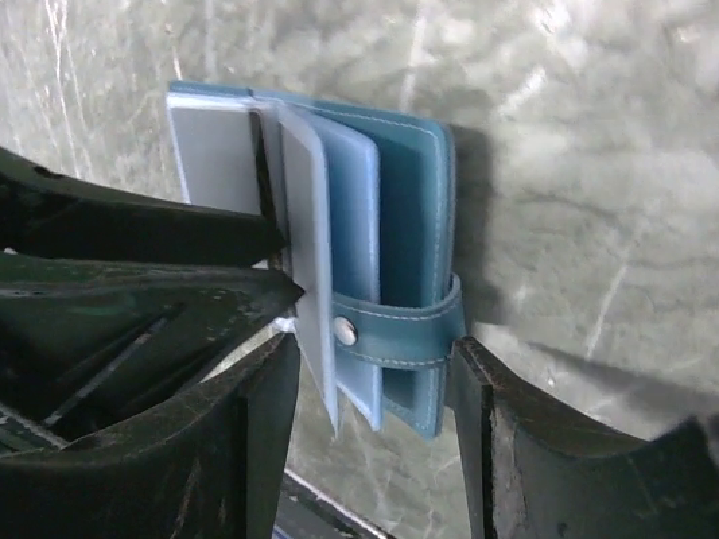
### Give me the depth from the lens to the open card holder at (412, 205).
5.6 inches

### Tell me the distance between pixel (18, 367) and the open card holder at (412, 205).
4.6 inches

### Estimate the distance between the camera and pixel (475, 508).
4.1 inches

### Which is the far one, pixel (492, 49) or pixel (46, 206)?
pixel (46, 206)

